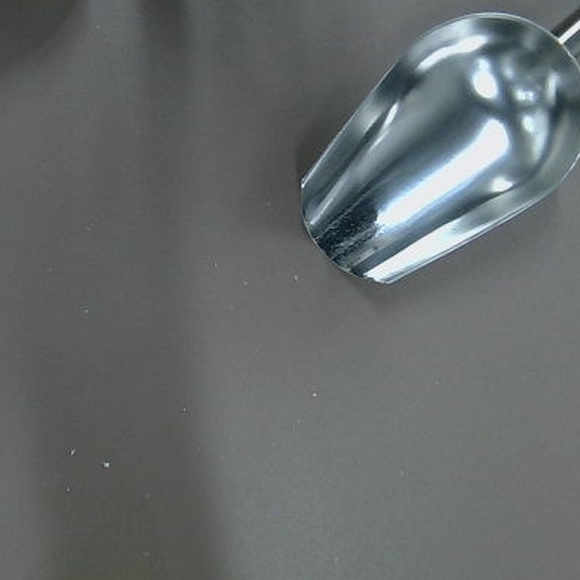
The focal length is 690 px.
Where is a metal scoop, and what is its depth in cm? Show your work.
Pixel: (444, 143)
Edge pixels: (475, 13), (566, 177)
Apparent span = √((566 − 475)² + (177 − 13)²) = 188 px
Physical span ≈ 8.9 cm
Depth = focal length × physical span ÷ apparent span = 690 × 8.9 ÷ 188 = 32.7 cm
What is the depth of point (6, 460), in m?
0.370
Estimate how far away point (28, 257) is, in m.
0.373
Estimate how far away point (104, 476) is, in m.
0.368
